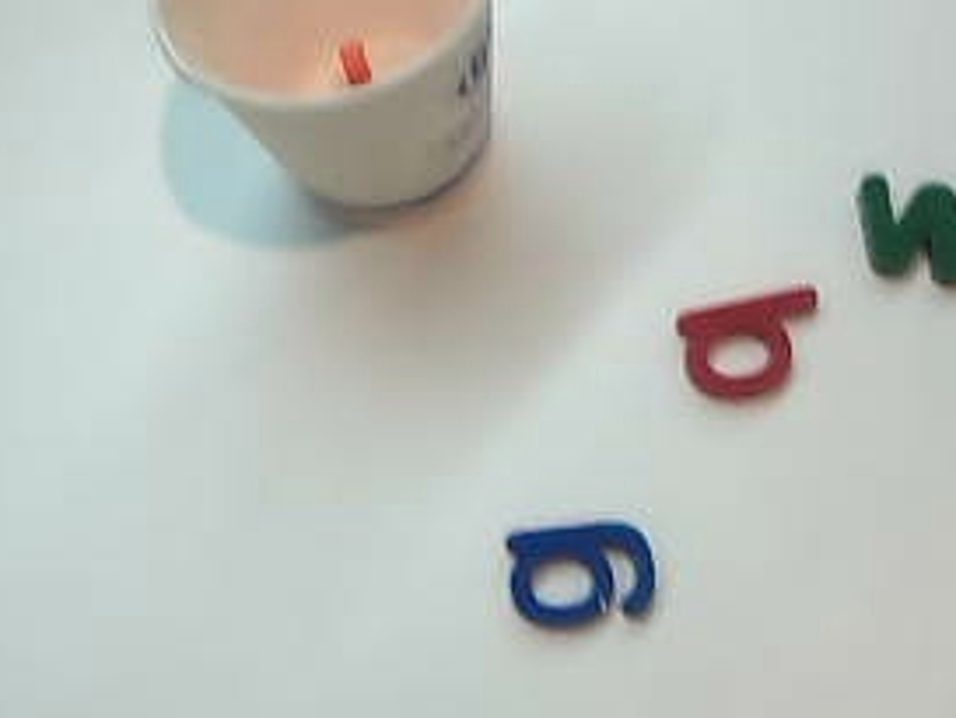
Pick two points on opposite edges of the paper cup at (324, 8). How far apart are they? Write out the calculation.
True span ≈ 7.1 cm
Endpoints: (152, 8), (495, 8)
Span in pixels = 495 − 152 = 343 px
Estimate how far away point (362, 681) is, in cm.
35.5
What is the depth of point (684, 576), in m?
0.350
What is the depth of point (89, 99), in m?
0.422
